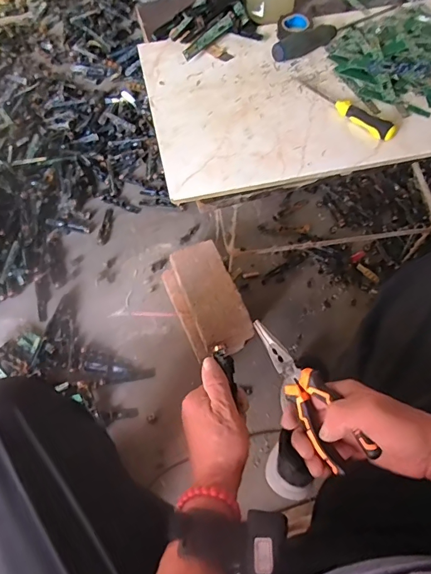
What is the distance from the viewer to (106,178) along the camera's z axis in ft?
3.38

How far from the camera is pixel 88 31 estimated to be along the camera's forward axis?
121.4 centimetres

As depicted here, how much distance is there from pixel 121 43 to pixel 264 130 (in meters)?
0.87

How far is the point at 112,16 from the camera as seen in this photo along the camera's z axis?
1.23 meters

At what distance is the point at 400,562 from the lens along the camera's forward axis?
0.32 m

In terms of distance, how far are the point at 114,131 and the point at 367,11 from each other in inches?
25.90

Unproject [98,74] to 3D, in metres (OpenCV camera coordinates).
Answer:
(-0.325, -0.593, 1.164)

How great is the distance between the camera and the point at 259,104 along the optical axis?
0.56 m

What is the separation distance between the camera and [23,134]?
1017 mm

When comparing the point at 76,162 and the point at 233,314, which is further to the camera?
the point at 76,162

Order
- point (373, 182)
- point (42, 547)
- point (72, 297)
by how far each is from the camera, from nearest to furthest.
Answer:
1. point (42, 547)
2. point (72, 297)
3. point (373, 182)

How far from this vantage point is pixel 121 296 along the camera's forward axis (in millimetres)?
912

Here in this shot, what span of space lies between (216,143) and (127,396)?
519mm

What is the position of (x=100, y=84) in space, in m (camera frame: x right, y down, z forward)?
(-0.316, -0.558, 1.148)

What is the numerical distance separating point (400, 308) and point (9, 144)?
94.1 cm

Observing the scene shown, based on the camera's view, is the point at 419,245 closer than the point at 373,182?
Yes

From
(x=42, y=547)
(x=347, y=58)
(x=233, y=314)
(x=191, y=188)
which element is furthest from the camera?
(x=233, y=314)

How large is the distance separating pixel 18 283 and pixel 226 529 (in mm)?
754

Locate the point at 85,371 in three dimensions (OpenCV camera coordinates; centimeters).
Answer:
(-26.2, 17.0, 84.1)

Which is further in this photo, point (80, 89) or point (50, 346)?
point (80, 89)

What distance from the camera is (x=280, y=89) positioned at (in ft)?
1.85

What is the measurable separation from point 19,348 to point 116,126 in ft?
1.98

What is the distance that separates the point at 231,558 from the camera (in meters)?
0.33
